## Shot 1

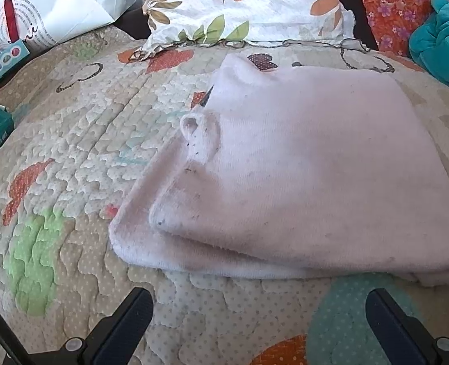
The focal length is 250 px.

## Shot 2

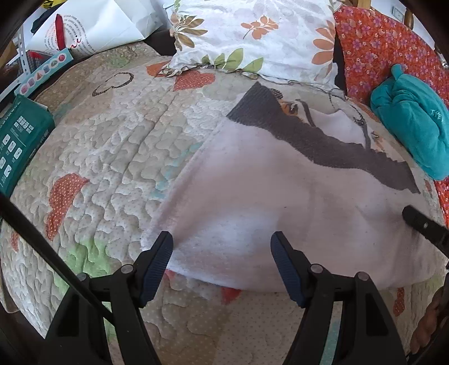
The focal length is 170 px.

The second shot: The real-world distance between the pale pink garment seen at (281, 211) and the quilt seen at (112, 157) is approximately 7.8in.
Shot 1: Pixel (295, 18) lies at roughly 14.7in from the camera.
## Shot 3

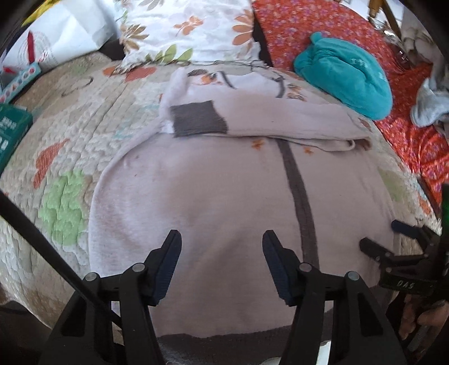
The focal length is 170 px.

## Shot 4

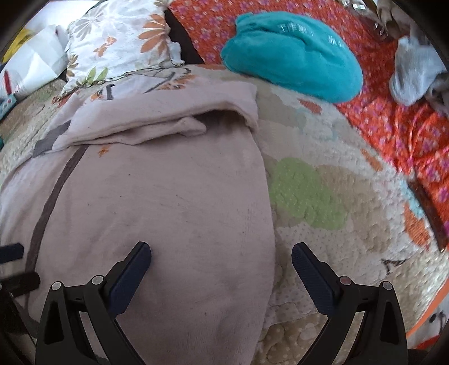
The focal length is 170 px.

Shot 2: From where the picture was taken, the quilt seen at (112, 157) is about 7.0in away.
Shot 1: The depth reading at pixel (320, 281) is 5.2in.
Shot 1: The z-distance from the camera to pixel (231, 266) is 5.3in.
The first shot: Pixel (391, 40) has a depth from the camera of 16.6in.
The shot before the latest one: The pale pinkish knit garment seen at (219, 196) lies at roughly 6.6in from the camera.
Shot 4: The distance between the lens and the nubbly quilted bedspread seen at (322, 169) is 7.2in.
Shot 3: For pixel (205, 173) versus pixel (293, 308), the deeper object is pixel (205, 173).
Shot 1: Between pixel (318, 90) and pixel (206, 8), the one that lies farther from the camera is pixel (206, 8).
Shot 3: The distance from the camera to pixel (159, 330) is 3.9in.
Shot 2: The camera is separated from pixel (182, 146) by 8.1in.
